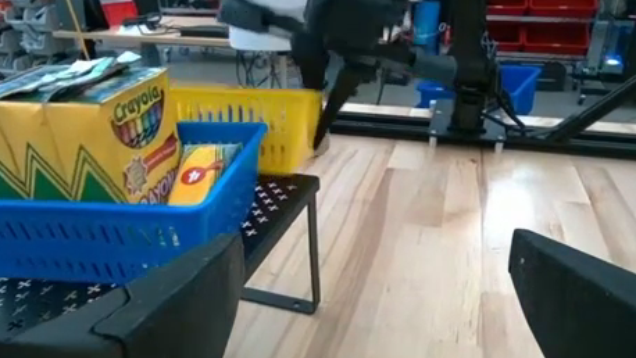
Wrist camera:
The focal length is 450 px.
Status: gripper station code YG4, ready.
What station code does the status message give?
YG4
Using the camera on my hand, how far up or down is the crayon boxes located at (x=74, y=118) from where I point? [centimetres] Round it.
1 centimetre up.
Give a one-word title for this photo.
Workshop
From the wrist camera view, is the blue bin located at (x=88, y=206) on the gripper's left side? Answer yes or no.
Yes.
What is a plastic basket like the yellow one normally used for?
It is used for holding and organizing small items.
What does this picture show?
A blue basket holding yellow and green Crayola boxes sits on a black metal rack beside a yellow basket, with a black robot arm over a wooden surface behind them.
